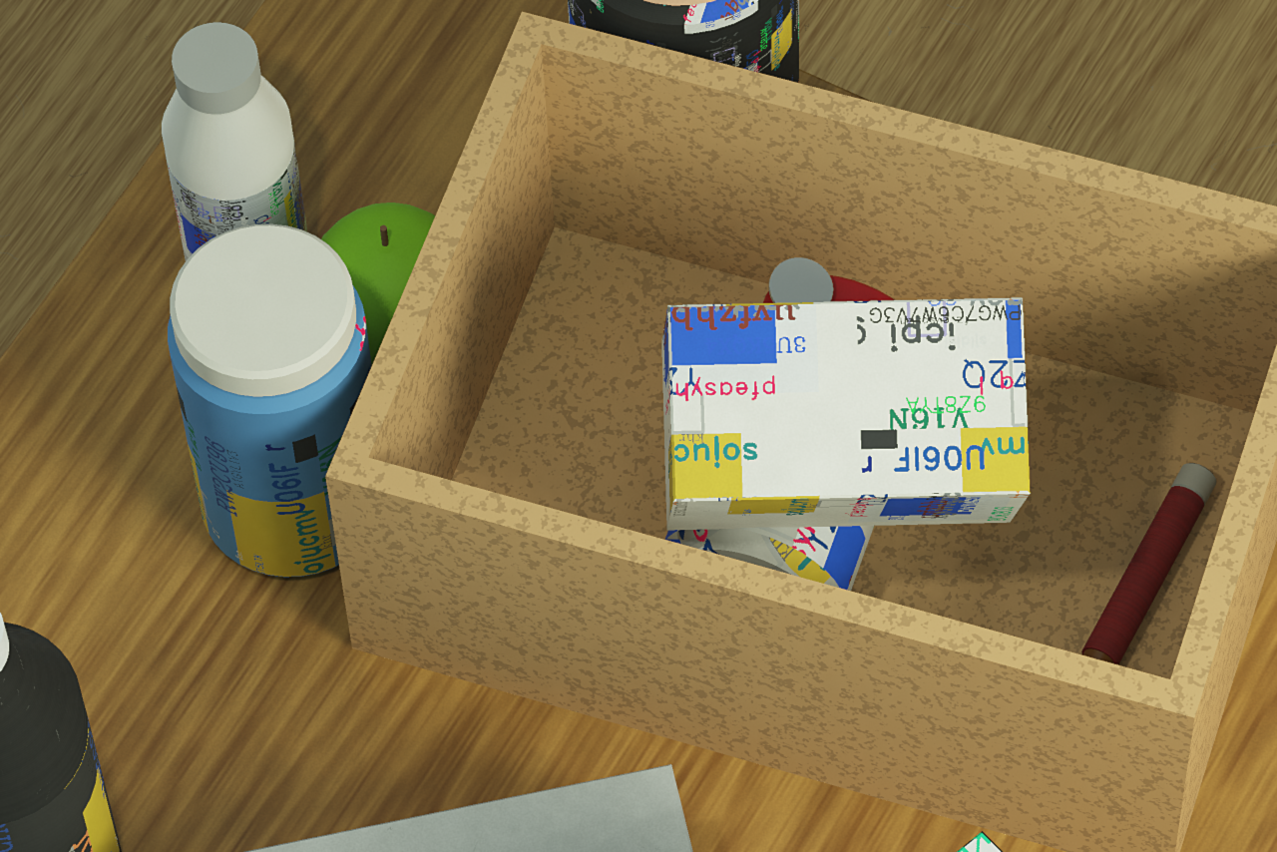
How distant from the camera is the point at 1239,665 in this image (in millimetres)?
1788

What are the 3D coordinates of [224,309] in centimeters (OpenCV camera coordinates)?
(-13.9, -3.9, 171.2)

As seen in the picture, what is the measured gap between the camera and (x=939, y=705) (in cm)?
169.3

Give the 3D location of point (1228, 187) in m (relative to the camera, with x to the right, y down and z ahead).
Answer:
(0.328, -0.133, 2.828)

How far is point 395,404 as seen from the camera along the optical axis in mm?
1719

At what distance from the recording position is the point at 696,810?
1.764m

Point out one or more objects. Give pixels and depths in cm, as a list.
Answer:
- bottle [227, 140]: 178.2 cm
- marker [1150, 564]: 179.1 cm

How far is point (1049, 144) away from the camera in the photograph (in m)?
2.846

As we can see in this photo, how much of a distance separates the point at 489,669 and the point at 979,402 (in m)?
0.213

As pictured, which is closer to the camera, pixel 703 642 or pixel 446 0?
pixel 703 642

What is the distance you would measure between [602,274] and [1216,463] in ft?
0.778

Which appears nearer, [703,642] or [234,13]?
[703,642]

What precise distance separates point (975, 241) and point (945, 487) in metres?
0.153

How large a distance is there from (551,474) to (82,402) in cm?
17.5

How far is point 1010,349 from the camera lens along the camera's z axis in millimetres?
1685

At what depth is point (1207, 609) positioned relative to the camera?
1663 mm

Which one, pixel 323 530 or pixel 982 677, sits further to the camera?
pixel 323 530

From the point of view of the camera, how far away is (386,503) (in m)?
1.700
